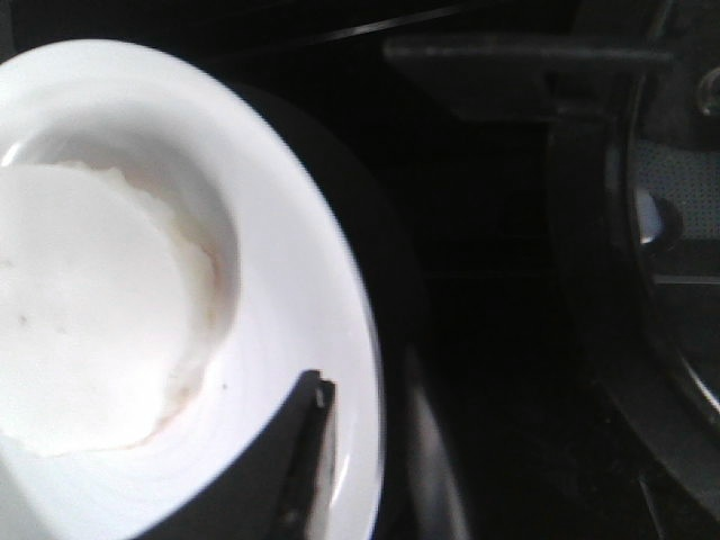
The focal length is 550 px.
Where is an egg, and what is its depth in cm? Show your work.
Position in the image: (108, 289)
Edges: (107, 448), (108, 171)
Apparent size = √((108 − 107)² + (448 − 171)²) = 277 px
True size ≈ 8.6 cm
Depth = focal length × true size / apparent size = 550 × 8.6 / 277 = 17.1 cm
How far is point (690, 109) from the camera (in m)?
0.114
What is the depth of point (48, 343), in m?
0.174
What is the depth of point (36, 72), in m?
0.159
